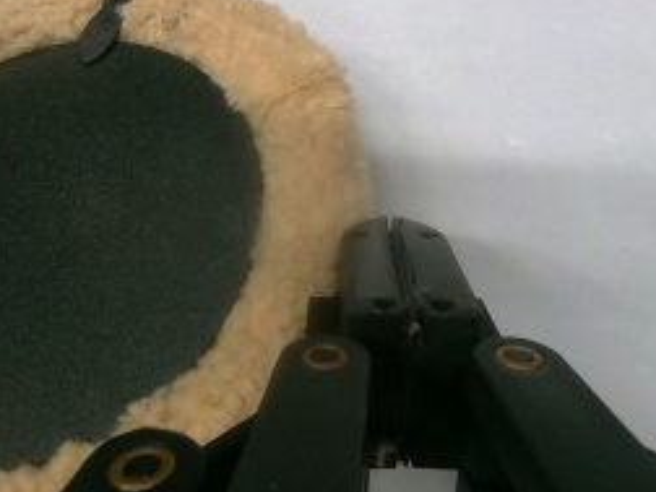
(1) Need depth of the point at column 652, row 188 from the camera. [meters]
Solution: 0.126 m
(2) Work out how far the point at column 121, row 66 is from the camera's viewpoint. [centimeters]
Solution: 14.8 cm
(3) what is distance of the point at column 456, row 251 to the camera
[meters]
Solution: 0.126 m
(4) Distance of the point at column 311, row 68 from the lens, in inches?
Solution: 5.1 in
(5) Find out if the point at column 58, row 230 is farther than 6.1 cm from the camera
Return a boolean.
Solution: True
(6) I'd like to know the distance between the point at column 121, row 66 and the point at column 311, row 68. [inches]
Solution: 2.2 in
